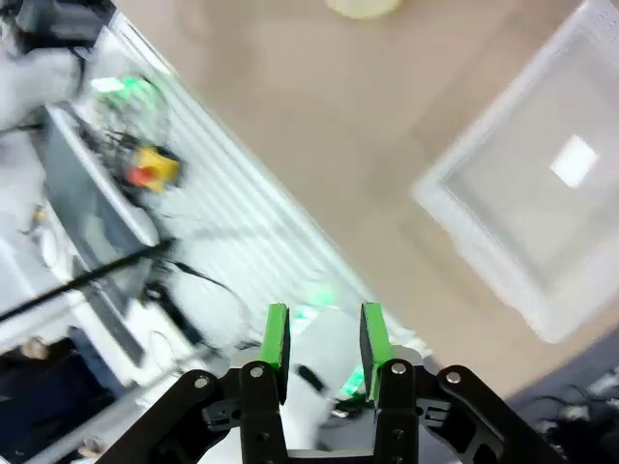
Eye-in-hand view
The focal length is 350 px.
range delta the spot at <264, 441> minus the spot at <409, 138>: -29.3cm
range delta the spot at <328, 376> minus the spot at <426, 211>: 16.1cm
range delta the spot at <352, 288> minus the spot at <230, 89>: 16.1cm
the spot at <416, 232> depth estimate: 39.7cm
